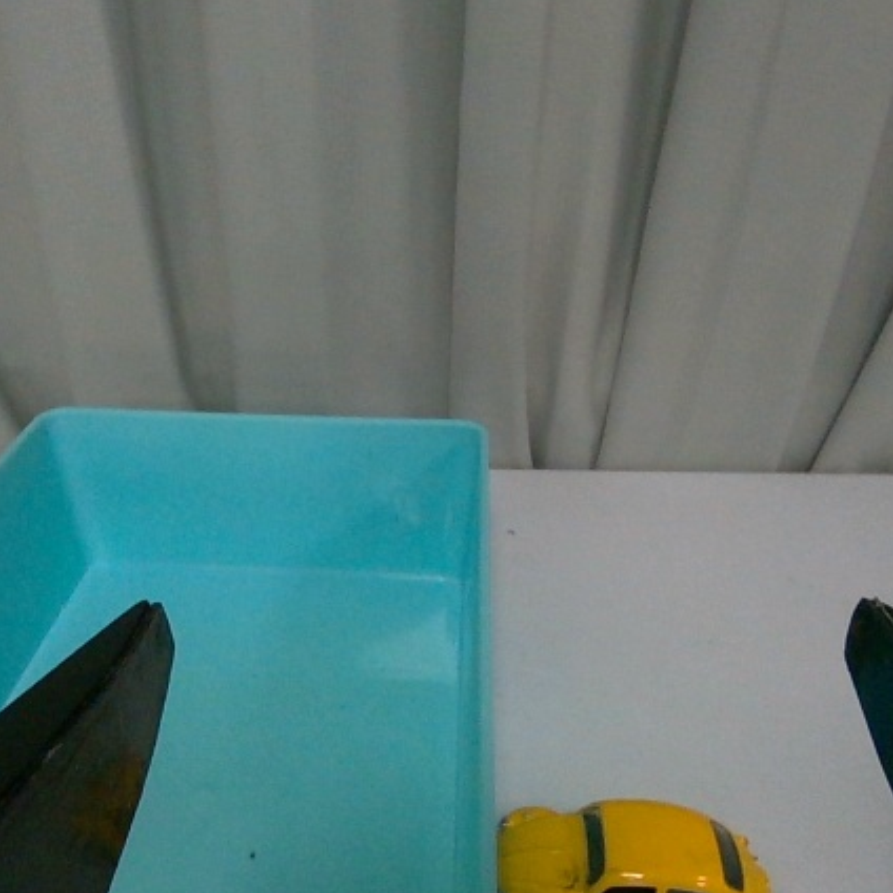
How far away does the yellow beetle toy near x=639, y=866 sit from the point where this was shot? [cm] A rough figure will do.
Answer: 30 cm
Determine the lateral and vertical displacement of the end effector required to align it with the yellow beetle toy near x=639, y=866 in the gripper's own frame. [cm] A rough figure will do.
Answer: right 7 cm and down 22 cm
